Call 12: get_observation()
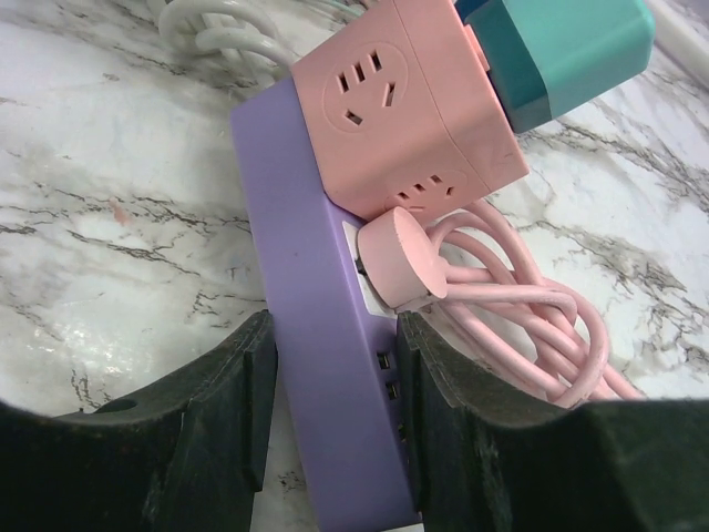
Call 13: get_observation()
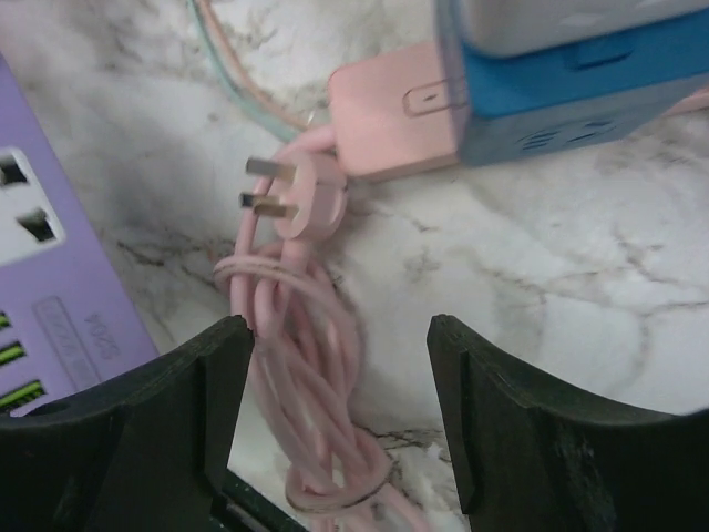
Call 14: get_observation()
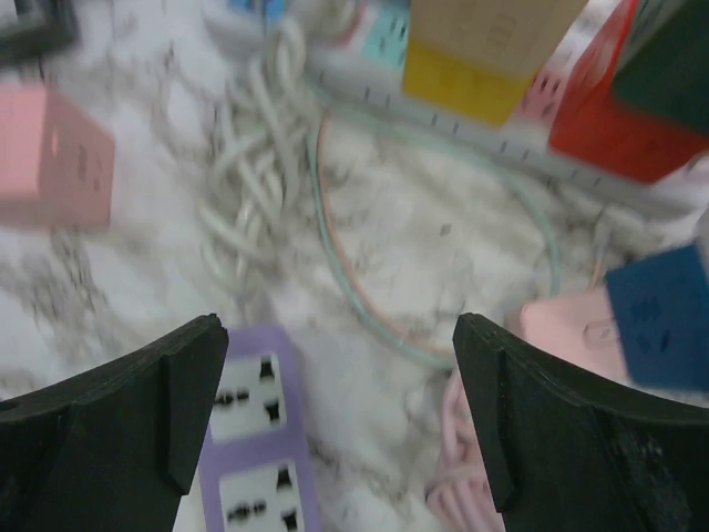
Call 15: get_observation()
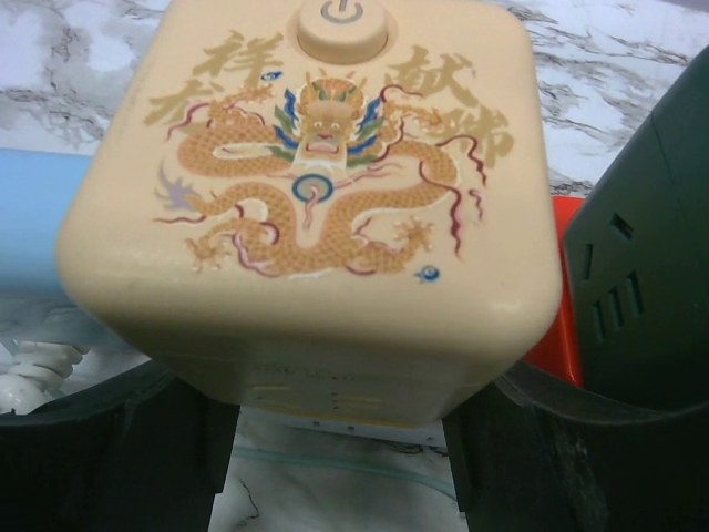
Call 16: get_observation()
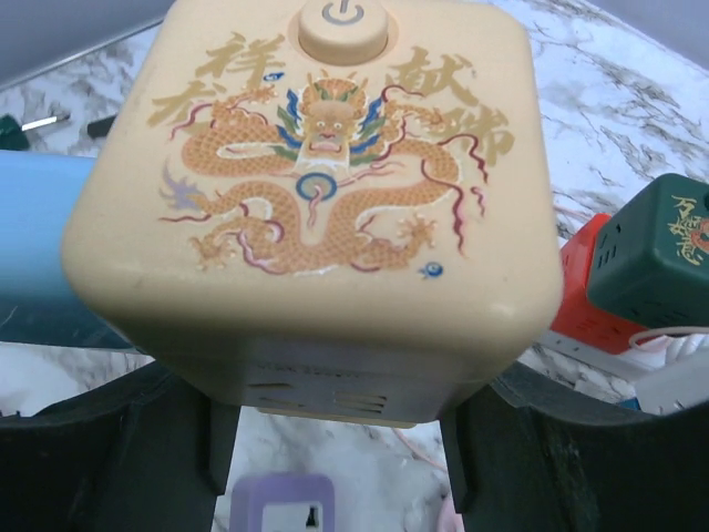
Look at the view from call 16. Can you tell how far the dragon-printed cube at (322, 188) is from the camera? approximately 4.7 cm
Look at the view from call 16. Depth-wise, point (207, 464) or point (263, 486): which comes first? point (207, 464)
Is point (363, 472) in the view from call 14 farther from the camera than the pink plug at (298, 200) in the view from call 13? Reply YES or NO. YES
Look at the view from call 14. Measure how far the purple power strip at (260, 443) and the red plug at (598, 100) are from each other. approximately 21.0 cm
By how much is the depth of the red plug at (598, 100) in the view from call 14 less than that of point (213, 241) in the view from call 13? 3.4 cm
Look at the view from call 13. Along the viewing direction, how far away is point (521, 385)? approximately 8.5 cm
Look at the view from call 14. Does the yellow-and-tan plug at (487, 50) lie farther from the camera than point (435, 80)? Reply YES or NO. NO
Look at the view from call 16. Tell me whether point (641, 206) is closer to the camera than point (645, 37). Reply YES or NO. YES
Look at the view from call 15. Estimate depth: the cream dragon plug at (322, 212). approximately 5.7 cm
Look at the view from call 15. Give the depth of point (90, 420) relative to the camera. approximately 6.4 cm
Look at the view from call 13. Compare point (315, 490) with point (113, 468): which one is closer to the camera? point (113, 468)
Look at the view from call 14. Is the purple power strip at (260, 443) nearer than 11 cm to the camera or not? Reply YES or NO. NO
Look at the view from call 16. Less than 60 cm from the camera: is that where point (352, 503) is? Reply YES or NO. YES
